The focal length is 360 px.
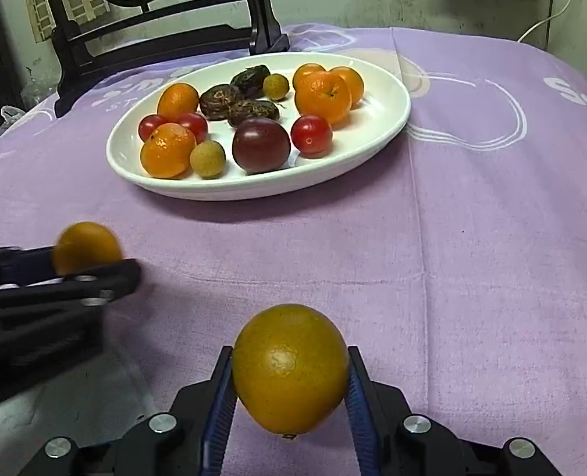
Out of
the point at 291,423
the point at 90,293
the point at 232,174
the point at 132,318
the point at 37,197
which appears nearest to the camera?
the point at 291,423

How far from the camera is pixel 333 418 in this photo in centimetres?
13.5

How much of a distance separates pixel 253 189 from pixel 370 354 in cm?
11.2

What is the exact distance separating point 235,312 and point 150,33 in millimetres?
1233

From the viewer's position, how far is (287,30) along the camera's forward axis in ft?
1.686

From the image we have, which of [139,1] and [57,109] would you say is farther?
[57,109]

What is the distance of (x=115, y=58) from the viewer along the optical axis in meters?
0.475

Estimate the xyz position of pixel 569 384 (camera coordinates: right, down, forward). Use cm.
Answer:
(12.9, 6.5, 11.9)

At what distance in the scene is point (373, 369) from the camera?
0.484 ft

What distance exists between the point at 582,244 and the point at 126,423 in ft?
0.905

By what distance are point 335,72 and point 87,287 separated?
262 millimetres

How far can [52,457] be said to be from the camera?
0.054 metres

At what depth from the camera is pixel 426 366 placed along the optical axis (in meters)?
0.143

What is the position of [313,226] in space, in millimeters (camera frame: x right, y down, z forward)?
(12, -7, 215)

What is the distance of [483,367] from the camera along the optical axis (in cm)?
13.7

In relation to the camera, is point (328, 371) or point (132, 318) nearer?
point (328, 371)

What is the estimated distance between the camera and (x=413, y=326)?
159 millimetres

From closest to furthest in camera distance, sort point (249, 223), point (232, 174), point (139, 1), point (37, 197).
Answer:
point (249, 223) < point (232, 174) < point (37, 197) < point (139, 1)

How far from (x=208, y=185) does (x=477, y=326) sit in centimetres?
16.1

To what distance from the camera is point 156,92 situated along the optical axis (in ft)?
1.112

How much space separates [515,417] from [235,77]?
14.40 inches

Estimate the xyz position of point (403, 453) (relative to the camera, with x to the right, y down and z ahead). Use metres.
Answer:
(0.025, 0.048, 0.067)

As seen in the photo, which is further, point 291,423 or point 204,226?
point 204,226
